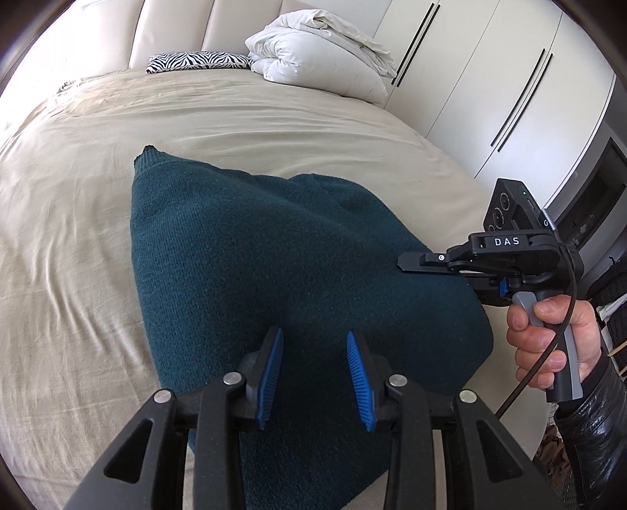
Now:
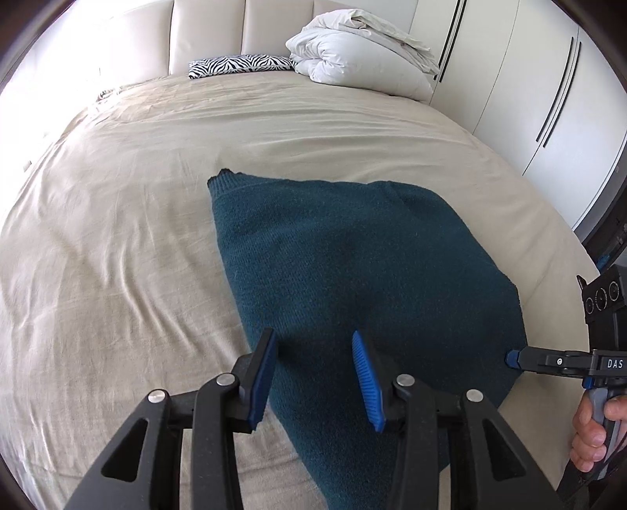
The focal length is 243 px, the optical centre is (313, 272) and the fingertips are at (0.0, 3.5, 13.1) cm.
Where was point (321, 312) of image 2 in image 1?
[216, 306]
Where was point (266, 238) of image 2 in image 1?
[171, 217]
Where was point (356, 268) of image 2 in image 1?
[263, 256]
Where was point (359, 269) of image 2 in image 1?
[267, 257]
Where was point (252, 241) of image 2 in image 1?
[158, 221]
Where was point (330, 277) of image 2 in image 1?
[230, 266]
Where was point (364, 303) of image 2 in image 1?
[264, 300]
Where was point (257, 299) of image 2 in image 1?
[154, 287]
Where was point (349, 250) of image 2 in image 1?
[259, 232]
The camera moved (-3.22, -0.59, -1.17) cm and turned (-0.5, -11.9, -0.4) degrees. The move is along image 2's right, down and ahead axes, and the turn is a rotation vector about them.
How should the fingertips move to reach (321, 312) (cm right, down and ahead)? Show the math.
Match in image 1: (216, 306)
Lens distortion: too large to triangulate
Estimated depth ≈ 13.6 cm
Right of the camera = (x − centre x) × depth ÷ focal length = (321 − 313) × 13.6 ÷ 243 = 0.4 cm
Down from the camera = (y − centre y) × depth ÷ focal length = (312 − 272) × 13.6 ÷ 243 = 2.2 cm
Offset = (right, down, depth) − fingertips = (0.4, 2.2, 13.6) − (0.0, 3.5, 13.1) = (0.4, -1.3, 0.5) cm
If I closed now, would that point be between the fingertips? maybe
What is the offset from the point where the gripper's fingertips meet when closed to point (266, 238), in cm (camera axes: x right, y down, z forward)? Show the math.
Match in image 1: (171, 217)
Lens distortion: too large to triangulate
Estimated depth ≈ 17.0 cm
Right of the camera = (x − centre x) × depth ÷ focal length = (266 − 313) × 17.0 ÷ 243 = -3.3 cm
Down from the camera = (y − centre y) × depth ÷ focal length = (238 − 272) × 17.0 ÷ 243 = -2.4 cm
Offset = (right, down, depth) − fingertips = (-3.3, -2.4, 17.0) − (0.0, 3.5, 13.1) = (-3.3, -5.9, 3.9) cm
If I closed now, would that point be between the fingertips? no
